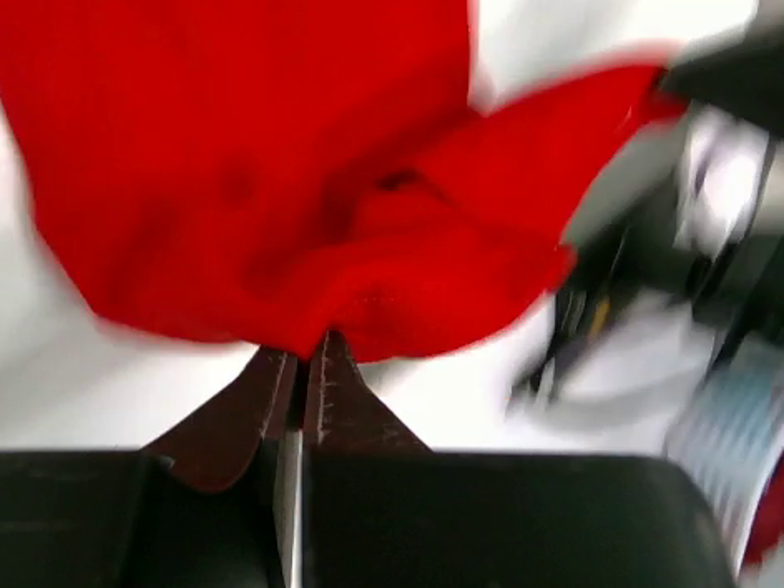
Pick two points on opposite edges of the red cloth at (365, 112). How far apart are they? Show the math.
Real size ≈ 23.6 cm
Endpoints: (5, 112), (676, 112)
Size in pixels = 676 − 5 = 671 px
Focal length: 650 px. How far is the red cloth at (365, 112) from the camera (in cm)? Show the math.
Distance = focal length × real size / size in pixels = 650 × 23.6 / 671 = 22.9 cm
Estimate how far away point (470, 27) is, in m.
0.304
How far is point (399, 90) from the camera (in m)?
0.283
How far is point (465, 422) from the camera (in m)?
0.423
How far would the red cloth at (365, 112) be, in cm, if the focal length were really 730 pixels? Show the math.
Distance = focal length × real size / size in pixels = 730 × 23.6 / 671 = 25.7 cm
